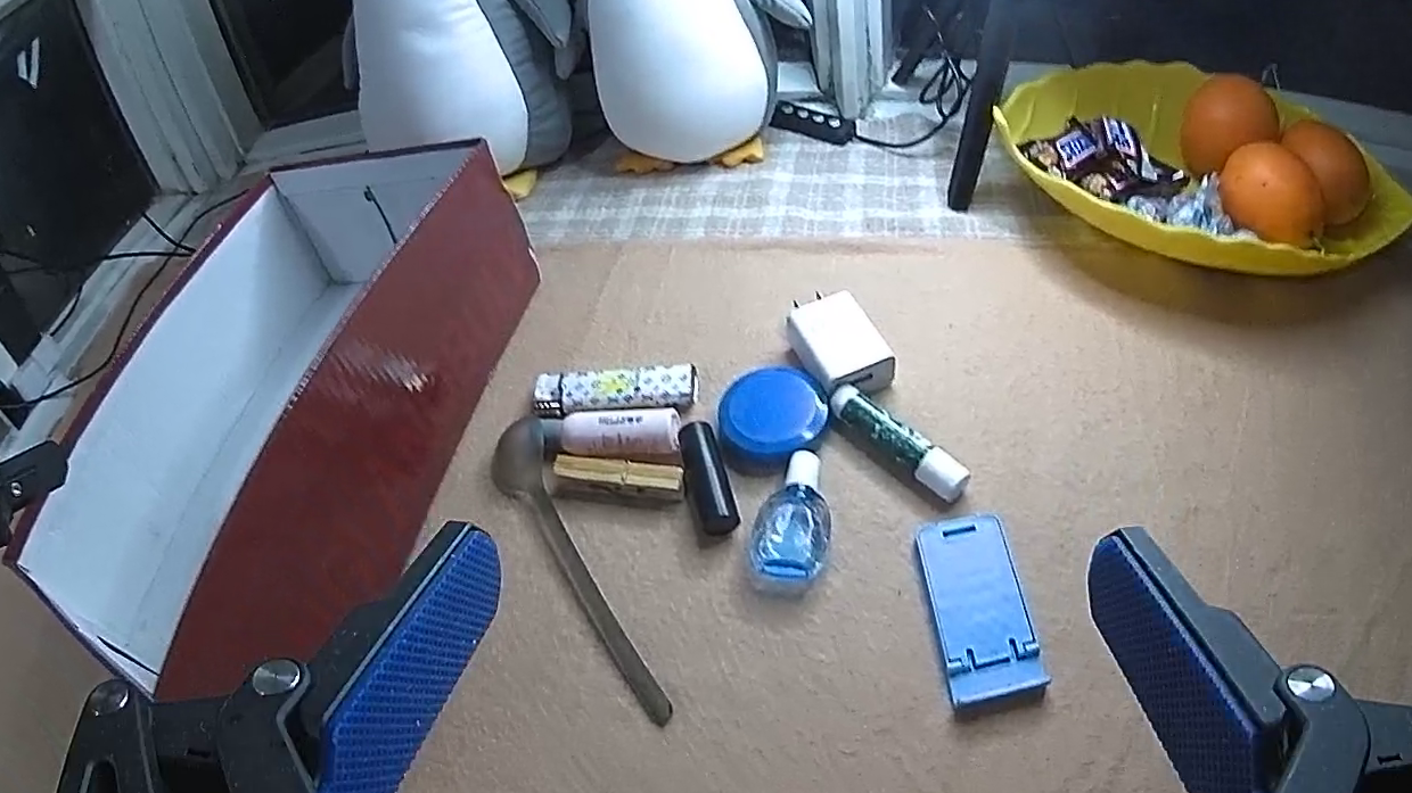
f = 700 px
the spot where the white charger at <835, 339> is: what camera-relative move (left/right, up/down, forward/back) gets the box at <260, 457> there?
Right: 8.1 inches / up: 1.6 inches / forward: 5.0 inches.
Which direction, right or left, gets the blue round lid over to the box at <260, 457>?
Left.
In terms of width, is the white charger larger than 0.7 inches?
Yes.
Imagine the robot picked up the blue round lid and placed it at the box at <260, 457>. Would it have moved the object closer to the camera or farther from the camera?
Closer.
If the gripper fingers can only open to 4 inches, is the blue round lid narrow enough to fit between them?
Yes.
